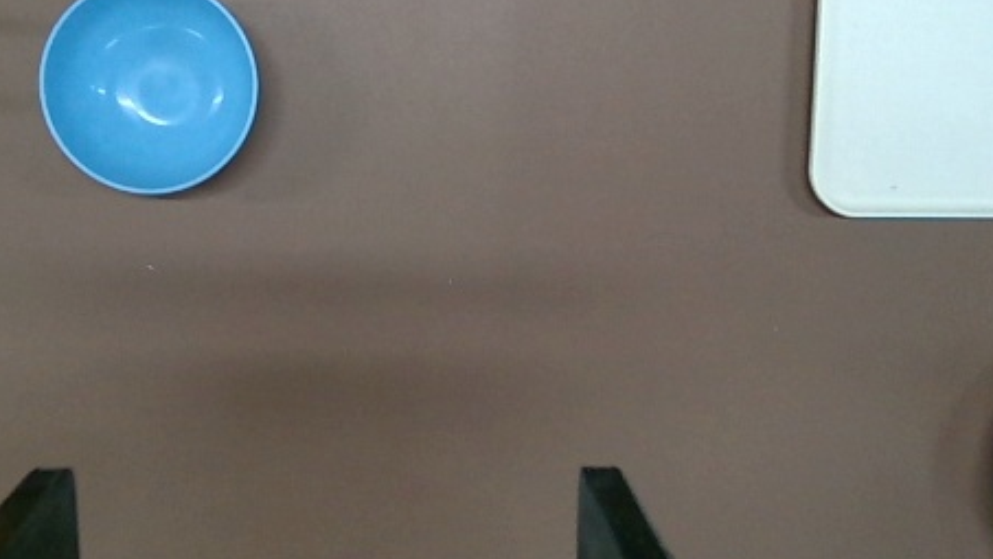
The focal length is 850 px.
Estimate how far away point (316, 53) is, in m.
0.576
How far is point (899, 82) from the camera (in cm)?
58.6
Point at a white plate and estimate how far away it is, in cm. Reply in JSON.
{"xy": [943, 117], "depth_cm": 58.8}
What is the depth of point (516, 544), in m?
0.605
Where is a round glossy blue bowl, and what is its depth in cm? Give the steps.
Position in the image: (150, 80)
Endpoints: (40, 85), (257, 85)
Span in pixels = 257 - 40 = 217 px
True span: about 13.4 cm
Distance from the camera = focal length * true span / span in pixels = 850 * 13.4 / 217 = 52.5 cm
